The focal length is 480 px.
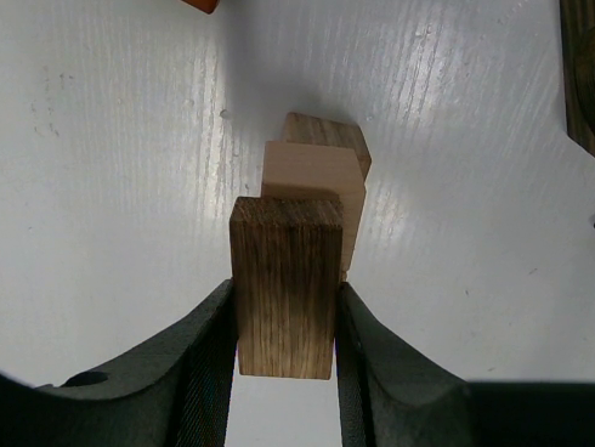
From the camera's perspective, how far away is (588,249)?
0.22 meters

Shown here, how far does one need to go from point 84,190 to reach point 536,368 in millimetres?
256

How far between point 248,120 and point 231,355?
94 millimetres

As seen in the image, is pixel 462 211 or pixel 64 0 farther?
pixel 462 211

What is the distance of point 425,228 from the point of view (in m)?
0.21

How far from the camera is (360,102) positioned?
0.592ft

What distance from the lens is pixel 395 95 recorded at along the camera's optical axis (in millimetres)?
179

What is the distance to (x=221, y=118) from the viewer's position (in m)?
0.18

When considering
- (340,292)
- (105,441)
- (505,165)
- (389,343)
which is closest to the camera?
(105,441)

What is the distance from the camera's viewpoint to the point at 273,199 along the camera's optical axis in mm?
131

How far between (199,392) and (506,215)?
16.7cm

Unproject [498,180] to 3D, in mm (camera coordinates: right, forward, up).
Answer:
(85, 200, 18)

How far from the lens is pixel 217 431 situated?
10.9 cm

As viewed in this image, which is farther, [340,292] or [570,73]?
[570,73]

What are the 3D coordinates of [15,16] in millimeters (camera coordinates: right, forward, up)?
(-95, 162, 70)

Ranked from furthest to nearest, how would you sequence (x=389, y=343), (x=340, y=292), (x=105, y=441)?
(x=340, y=292), (x=389, y=343), (x=105, y=441)

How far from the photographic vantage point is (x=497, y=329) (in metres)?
0.25

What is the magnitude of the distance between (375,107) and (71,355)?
204mm

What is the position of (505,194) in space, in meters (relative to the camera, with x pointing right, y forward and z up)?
(0.090, 0.204, 0.012)

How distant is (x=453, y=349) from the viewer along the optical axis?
25.7 cm

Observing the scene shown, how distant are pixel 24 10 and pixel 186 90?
2.27 inches

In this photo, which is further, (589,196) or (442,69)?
(589,196)

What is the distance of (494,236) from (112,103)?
0.17 m
